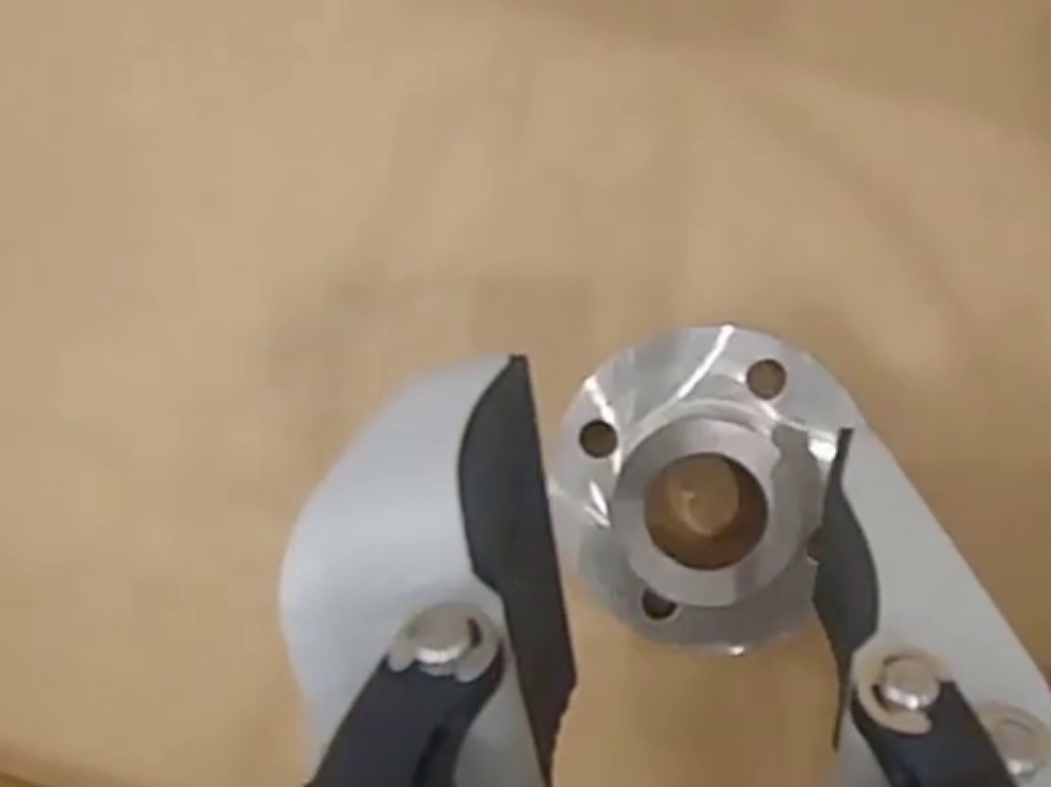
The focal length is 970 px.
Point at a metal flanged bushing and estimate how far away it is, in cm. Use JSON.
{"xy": [695, 449], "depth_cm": 14.2}
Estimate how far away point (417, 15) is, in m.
0.165
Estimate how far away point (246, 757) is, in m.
0.188
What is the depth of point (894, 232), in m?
0.164
